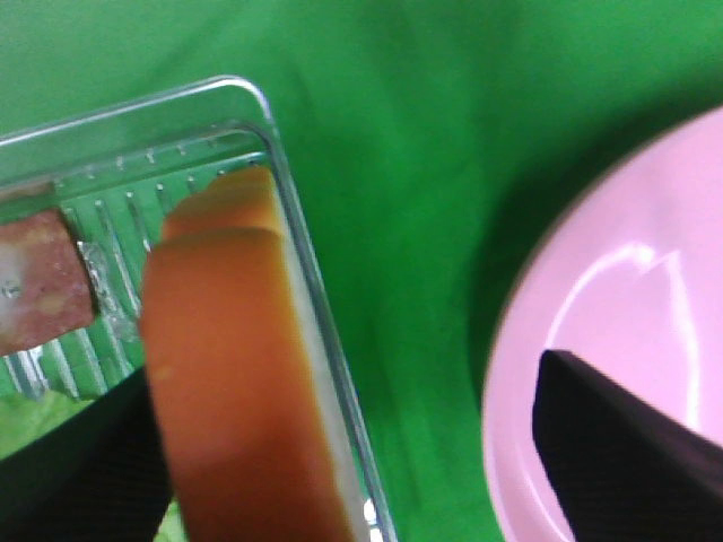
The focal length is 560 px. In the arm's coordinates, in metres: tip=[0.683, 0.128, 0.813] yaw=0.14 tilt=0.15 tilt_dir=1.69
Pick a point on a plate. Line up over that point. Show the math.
Plate: at (621, 288)
Spot straight below the gripper: (354, 286)
Error right in the picture ≈ 0.092 m
Error up in the picture ≈ 0.003 m
Picture right, in the arm's axes = (cos(yaw), sin(yaw)) = (cos(0.14), sin(0.14)) = (0.990, 0.140)
Picture up, in the arm's axes = (-sin(yaw), cos(yaw)) = (-0.140, 0.990)
Move = error right · picture right + error up · picture up = 0.092 · (0.990, 0.140) + 0.003 · (-0.140, 0.990) = (0.091, 0.016) m
New position = tip + move = (0.683, 0.128) + (0.091, 0.016) = (0.774, 0.144) m
Distance to move = √(0.091² + 0.016²) = 0.092 m
Lined up to begin with (within 0.02 m)? 0.092 ≥ 0.02, so no
